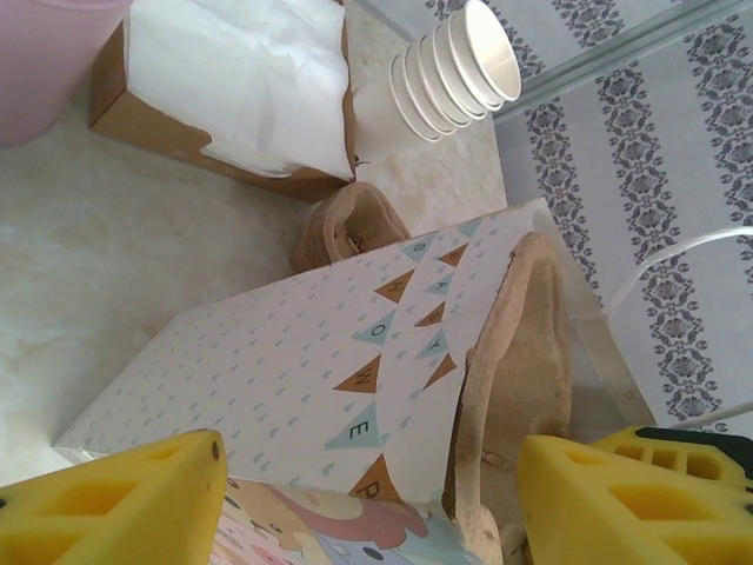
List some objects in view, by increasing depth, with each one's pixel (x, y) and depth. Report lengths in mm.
1. pink plastic cup: [47, 47]; 203 mm
2. cardboard box: [115, 112]; 294 mm
3. white paper cup: [458, 84]; 374 mm
4. white paper napkin: [267, 80]; 380 mm
5. white paper cup: [434, 80]; 382 mm
6. white paper cup: [430, 112]; 403 mm
7. white paper cup: [482, 48]; 406 mm
8. white paper cup: [382, 128]; 434 mm

